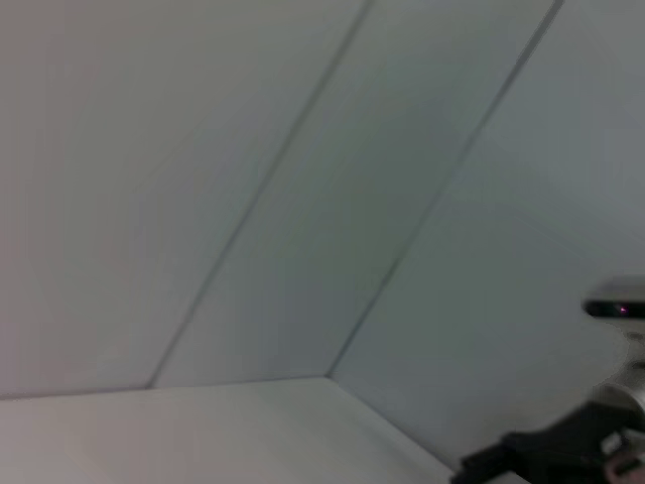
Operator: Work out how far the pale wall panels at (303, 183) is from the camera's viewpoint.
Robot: Roughly 65.8 centimeters
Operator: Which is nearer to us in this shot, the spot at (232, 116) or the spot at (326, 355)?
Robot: The spot at (232, 116)
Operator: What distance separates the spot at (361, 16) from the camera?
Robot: Roughly 59.2 centimeters
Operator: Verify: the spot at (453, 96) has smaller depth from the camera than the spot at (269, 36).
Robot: No
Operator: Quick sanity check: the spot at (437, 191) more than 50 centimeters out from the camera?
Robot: Yes
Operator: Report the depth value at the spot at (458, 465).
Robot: Roughly 88.3 centimeters
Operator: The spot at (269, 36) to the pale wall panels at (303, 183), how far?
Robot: Roughly 17.9 centimeters
